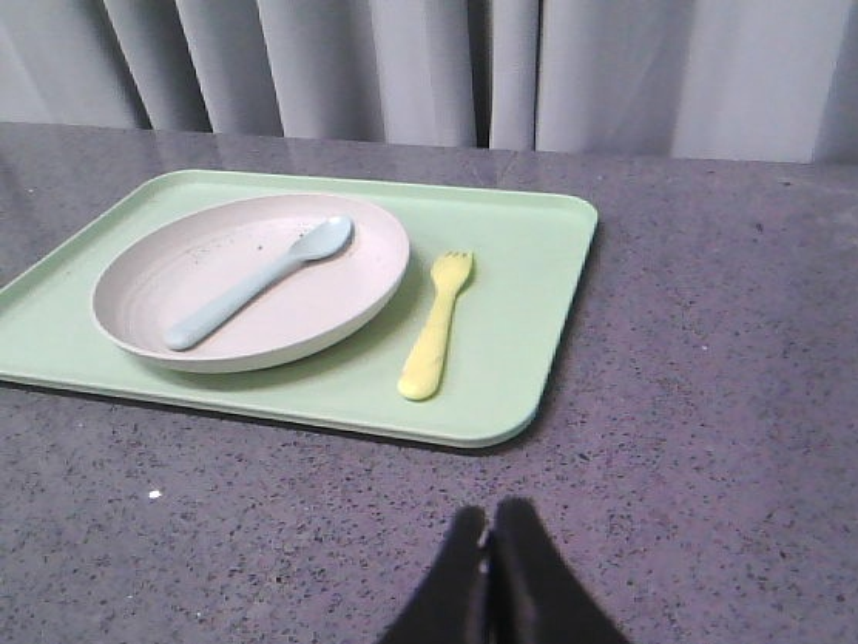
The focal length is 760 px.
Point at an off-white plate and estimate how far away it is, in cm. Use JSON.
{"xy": [196, 255], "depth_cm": 54.2}
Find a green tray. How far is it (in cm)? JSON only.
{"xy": [526, 238], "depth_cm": 54.7}
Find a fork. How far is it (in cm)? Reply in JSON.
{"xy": [420, 379], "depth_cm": 42.2}
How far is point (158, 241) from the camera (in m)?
0.530
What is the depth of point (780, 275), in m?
0.496
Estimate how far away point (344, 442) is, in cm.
39.9
